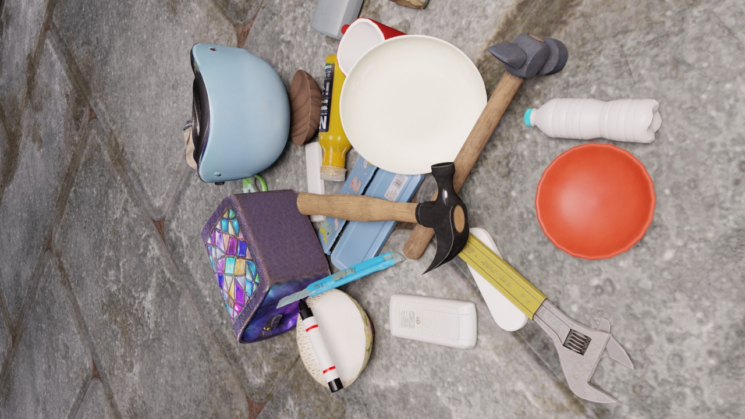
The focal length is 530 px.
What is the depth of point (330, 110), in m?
0.786
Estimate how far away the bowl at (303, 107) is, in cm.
85.6
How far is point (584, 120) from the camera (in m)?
0.550
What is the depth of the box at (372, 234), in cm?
78.8
